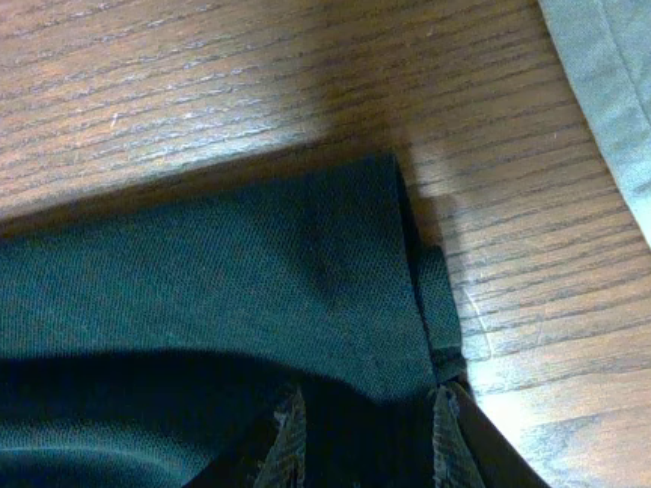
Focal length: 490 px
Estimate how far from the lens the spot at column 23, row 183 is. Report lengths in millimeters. 134 millimeters, roughly.
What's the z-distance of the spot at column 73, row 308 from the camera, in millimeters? It's 138 millimeters away.
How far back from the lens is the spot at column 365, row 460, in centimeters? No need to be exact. 14 centimeters or so.
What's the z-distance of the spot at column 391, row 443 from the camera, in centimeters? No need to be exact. About 14 centimeters.
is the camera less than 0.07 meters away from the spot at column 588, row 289 No.
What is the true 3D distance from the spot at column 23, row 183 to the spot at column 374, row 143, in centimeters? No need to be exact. Looks like 9 centimeters.
